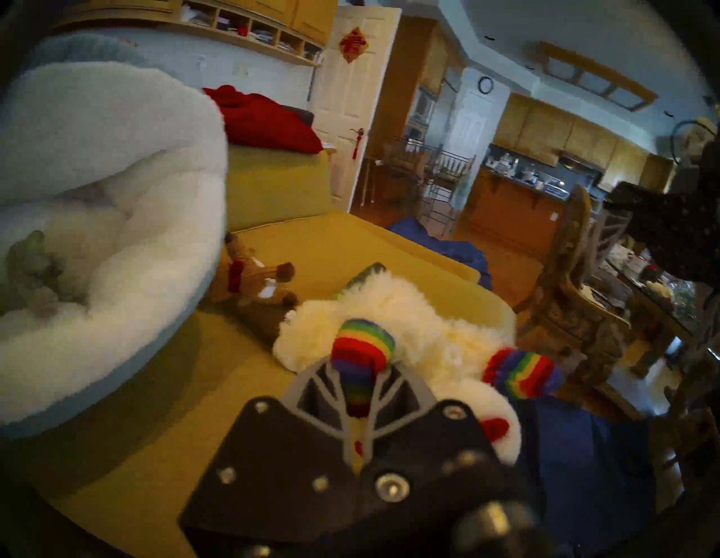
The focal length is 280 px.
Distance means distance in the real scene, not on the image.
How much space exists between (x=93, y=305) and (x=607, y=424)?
202.4 cm

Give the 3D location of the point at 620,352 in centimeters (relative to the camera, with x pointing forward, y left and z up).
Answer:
(113.0, -129.2, -36.1)

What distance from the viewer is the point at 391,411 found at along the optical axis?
0.282ft

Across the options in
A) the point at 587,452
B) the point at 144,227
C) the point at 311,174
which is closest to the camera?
the point at 144,227

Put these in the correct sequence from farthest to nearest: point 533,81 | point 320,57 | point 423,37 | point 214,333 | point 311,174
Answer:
point 533,81
point 423,37
point 320,57
point 311,174
point 214,333

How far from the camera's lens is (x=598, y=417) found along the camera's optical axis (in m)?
1.240

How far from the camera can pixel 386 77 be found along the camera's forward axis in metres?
3.192

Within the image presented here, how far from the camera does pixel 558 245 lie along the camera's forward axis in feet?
4.471

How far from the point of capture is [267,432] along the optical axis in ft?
0.225

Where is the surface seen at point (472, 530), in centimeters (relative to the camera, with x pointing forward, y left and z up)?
(4.2, -2.1, -4.6)

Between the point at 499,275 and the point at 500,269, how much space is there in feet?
0.747

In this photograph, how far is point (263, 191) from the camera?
721 mm

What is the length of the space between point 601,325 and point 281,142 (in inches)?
61.69

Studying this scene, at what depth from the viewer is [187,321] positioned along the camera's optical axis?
1.200 ft

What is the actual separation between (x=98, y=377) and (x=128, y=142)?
0.240 metres

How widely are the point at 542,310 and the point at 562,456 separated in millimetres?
717

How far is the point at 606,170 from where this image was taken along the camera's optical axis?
383.3 cm

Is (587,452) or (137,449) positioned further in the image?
(587,452)

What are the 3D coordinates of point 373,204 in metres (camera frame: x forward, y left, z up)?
(3.688, -0.197, 1.016)

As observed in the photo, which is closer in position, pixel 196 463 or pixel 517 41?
pixel 196 463

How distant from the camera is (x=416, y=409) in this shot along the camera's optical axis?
0.083m

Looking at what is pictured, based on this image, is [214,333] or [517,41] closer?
[214,333]

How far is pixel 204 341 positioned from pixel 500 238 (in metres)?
4.383
